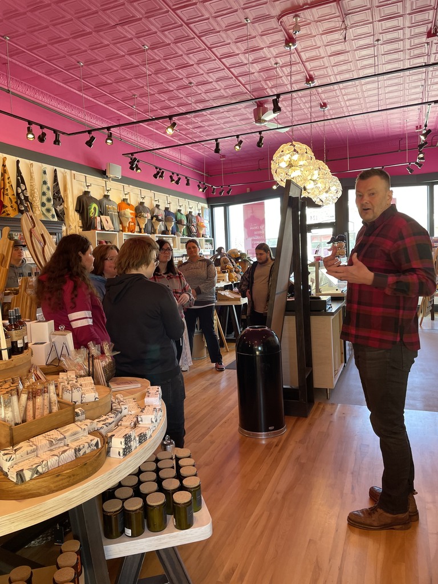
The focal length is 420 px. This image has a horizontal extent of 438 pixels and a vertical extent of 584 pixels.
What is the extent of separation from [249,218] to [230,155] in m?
1.94

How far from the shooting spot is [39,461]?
3.47 ft

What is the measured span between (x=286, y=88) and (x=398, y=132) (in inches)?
166

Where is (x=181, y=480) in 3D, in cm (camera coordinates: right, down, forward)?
(-14, 72, 161)

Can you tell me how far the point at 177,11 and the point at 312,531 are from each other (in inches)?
200

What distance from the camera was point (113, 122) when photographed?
26.5ft

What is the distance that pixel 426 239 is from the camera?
78.1 inches

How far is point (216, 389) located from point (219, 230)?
346 inches

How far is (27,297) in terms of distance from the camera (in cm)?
250

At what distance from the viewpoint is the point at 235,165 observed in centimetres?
1212

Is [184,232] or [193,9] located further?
[184,232]

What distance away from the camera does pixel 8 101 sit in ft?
20.1

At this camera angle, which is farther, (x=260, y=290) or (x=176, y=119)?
(x=176, y=119)

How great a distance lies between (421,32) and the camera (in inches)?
210

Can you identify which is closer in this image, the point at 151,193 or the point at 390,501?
the point at 390,501

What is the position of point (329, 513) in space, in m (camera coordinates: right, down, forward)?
(0.61, 1.22, 2.33)

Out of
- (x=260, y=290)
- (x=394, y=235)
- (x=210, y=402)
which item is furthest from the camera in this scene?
(x=260, y=290)

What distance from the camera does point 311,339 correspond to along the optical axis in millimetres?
4105

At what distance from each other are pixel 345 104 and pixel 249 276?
464 cm

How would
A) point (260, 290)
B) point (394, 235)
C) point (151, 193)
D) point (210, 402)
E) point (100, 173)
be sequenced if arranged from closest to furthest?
point (394, 235), point (210, 402), point (260, 290), point (100, 173), point (151, 193)

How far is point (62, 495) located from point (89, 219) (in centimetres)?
687

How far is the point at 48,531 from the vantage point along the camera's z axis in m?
2.01

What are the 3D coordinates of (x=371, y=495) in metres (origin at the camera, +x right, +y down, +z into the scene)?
(0.88, 1.18, 2.44)
